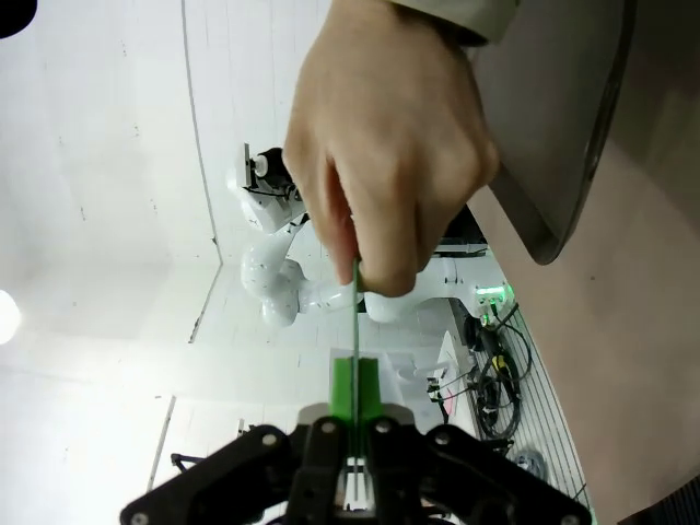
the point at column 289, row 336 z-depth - 3.18 m
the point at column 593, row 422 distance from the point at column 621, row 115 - 0.39 m
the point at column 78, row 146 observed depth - 2.81 m
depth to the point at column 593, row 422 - 0.42 m
